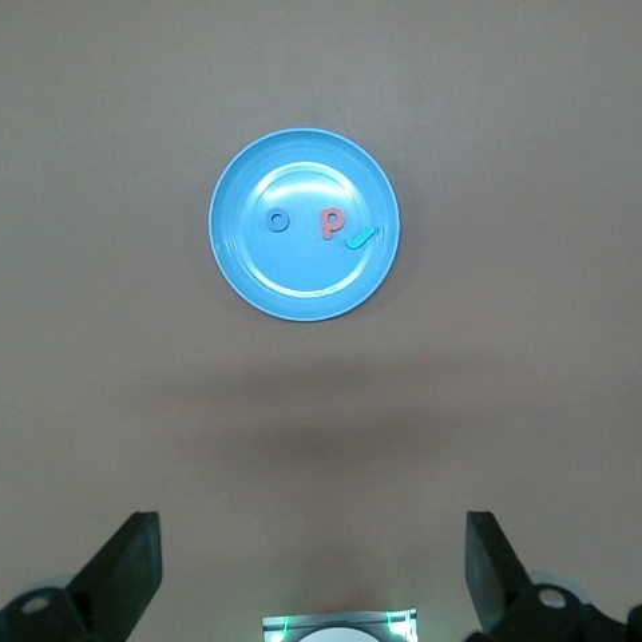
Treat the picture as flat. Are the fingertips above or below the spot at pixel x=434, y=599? above
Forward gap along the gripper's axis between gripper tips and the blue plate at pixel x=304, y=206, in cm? 40.5 centimeters
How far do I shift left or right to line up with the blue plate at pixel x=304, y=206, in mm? 37 millimeters to the left
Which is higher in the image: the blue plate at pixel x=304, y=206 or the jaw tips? the blue plate at pixel x=304, y=206
